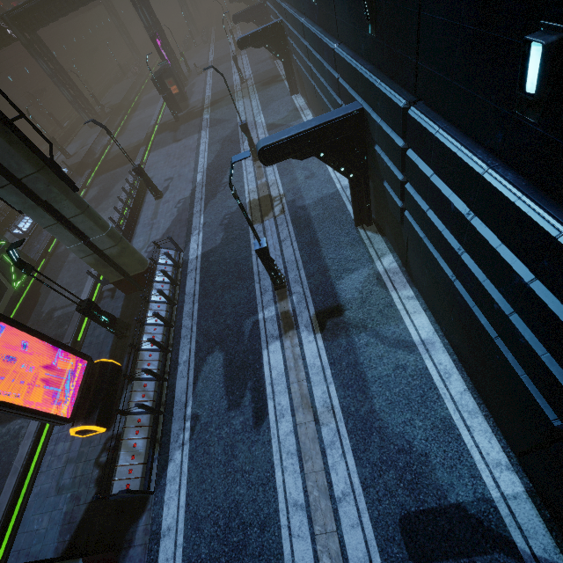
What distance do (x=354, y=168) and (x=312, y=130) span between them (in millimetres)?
2178

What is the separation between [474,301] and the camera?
5773 mm

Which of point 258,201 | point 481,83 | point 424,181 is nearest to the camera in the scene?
point 481,83

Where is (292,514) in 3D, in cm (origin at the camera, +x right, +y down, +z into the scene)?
(28, 601, 727)

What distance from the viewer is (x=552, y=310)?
3805 millimetres

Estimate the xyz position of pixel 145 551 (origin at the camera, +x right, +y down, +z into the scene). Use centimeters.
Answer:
(-375, 743, 776)

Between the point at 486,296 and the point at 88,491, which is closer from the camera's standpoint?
the point at 486,296

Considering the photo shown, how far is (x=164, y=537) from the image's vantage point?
25.7 feet

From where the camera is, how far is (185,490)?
836 cm

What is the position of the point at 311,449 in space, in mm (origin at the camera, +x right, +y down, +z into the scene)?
(860, 4771, 7973)

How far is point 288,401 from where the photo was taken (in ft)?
29.6

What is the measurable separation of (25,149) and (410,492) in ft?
49.0

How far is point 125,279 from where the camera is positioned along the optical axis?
13.7 meters

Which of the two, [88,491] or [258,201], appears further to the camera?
[258,201]

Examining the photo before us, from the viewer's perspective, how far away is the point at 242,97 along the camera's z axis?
2795 cm

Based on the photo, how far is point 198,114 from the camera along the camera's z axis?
94.3 feet

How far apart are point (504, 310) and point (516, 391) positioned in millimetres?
1680

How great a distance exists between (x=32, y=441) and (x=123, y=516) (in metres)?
6.25

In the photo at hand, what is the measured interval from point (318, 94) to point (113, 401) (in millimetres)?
17758

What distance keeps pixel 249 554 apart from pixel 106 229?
12031mm

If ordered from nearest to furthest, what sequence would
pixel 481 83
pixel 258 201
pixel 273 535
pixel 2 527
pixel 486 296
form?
pixel 481 83, pixel 486 296, pixel 273 535, pixel 2 527, pixel 258 201

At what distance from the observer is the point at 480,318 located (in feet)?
19.0

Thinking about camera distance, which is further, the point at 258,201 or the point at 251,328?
the point at 258,201
